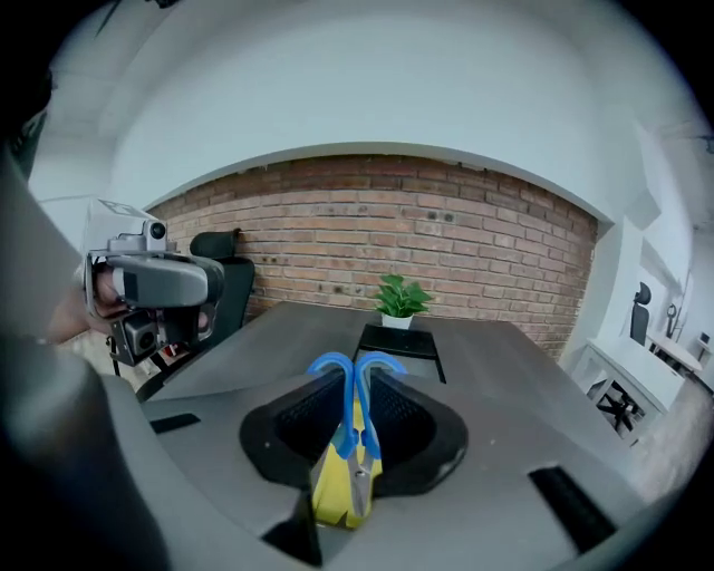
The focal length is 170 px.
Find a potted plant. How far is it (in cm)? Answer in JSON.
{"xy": [399, 300], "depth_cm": 50.9}
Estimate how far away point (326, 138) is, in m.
0.478
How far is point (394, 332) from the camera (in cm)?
46.6
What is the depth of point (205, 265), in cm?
9.2
